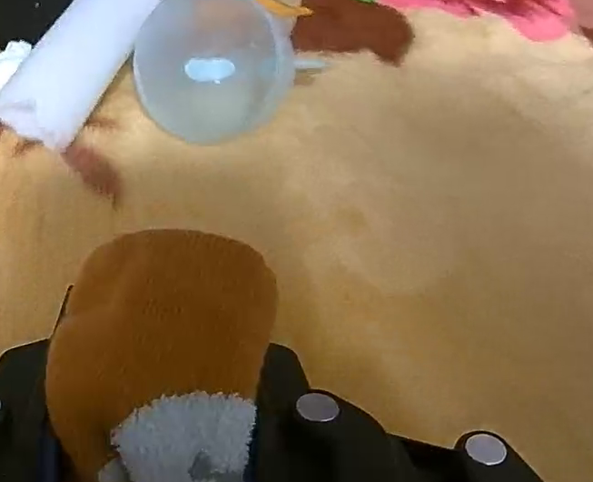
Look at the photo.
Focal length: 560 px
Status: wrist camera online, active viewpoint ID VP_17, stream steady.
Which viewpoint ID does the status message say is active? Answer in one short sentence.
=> The active viewpoint ID is VP_17.
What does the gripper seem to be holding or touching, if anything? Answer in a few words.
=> A brown, fuzzy item with a pale patch
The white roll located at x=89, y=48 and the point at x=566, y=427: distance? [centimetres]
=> About 21.8 cm, straight-line.
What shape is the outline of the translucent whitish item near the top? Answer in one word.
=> Round
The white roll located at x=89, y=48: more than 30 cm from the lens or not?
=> no
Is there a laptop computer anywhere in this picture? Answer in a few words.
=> No, no laptop in view.
